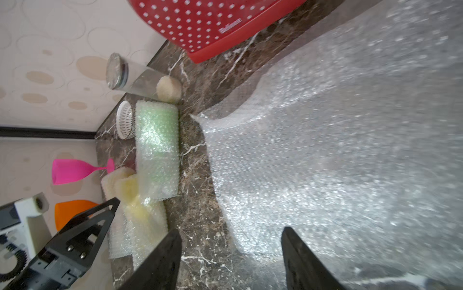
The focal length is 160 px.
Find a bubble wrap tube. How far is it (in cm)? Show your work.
Location: (156, 116)
Edges: (156, 102), (158, 200)
Size in the image = √((158 − 156)² + (200 − 102)²) = 98 px
True size ≈ 22.0 cm
Distance = focal length × true size / size in the image = 160 × 22.0 / 98 = 35.9 cm
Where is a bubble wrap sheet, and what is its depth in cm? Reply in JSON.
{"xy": [336, 154], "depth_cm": 24.1}
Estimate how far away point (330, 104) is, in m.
0.247
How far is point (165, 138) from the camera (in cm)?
39.4
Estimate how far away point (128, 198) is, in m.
0.422
